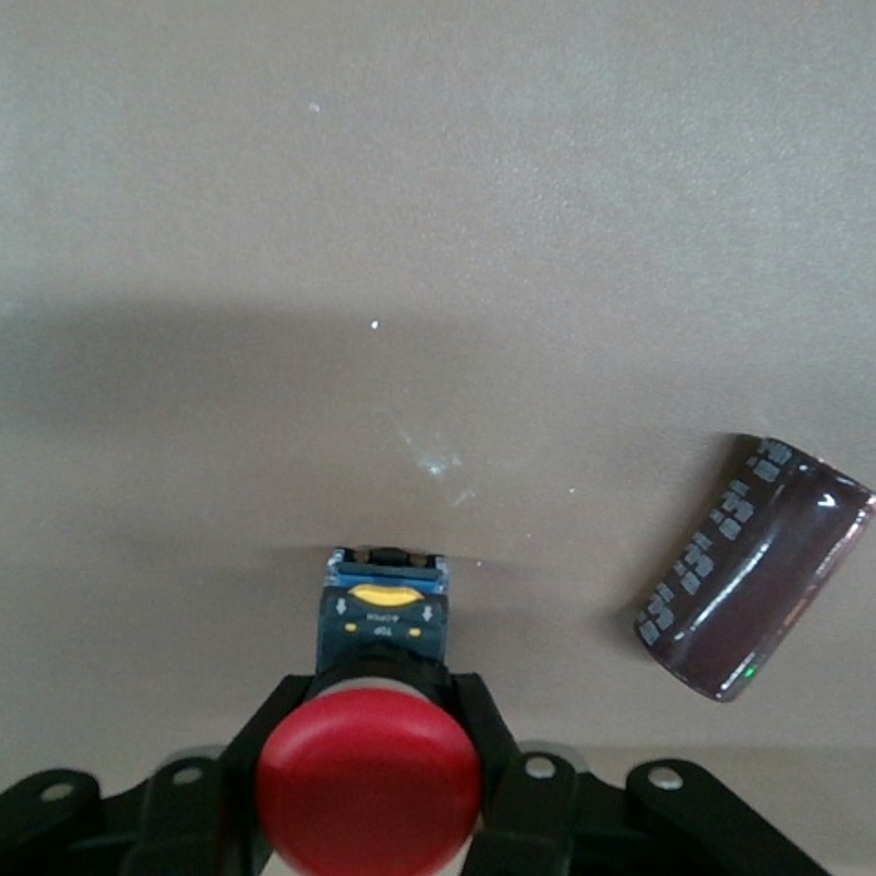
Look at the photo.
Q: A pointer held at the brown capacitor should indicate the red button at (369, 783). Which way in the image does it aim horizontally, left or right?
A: left
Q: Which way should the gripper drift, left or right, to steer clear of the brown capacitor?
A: left
